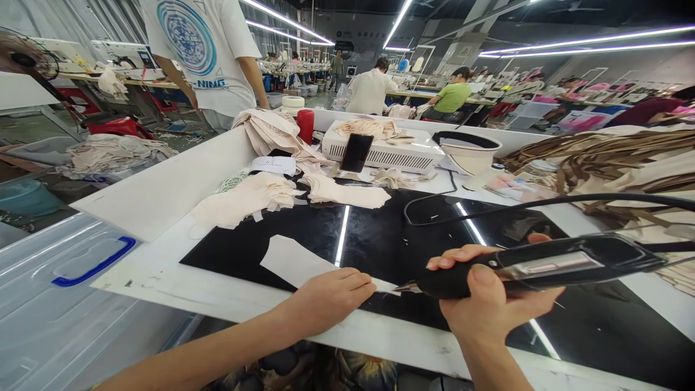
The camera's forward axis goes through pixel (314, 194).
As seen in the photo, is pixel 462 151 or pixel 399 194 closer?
pixel 399 194

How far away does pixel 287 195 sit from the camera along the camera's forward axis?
0.422m

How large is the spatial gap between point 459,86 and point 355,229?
290.9 cm

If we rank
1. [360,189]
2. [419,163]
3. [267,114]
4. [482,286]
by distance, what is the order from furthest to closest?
[419,163] > [267,114] > [360,189] > [482,286]

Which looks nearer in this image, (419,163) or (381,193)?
(381,193)

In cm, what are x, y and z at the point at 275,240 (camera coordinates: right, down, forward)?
(-7.8, 12.1, 33.7)

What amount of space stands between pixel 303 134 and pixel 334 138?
0.528 ft

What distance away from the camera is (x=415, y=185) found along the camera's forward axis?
54.7cm

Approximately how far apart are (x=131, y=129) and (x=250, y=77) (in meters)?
1.481

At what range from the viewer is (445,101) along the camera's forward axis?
6.907 feet

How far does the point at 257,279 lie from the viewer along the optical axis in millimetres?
278

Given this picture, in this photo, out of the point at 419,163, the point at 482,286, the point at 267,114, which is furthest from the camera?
the point at 419,163

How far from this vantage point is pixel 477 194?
551 millimetres

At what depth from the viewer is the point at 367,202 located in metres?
0.444

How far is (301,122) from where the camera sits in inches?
24.76

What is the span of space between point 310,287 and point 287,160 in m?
0.426

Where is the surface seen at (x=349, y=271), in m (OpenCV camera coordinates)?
(0.055, 0.155, 0.257)

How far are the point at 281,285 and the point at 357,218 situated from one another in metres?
0.237

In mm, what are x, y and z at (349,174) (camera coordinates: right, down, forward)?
(118, -91, 561)

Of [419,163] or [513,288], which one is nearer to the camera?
[513,288]

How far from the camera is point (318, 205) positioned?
45.2cm

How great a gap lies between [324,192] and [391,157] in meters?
0.316

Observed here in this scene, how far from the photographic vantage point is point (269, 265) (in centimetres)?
29.8
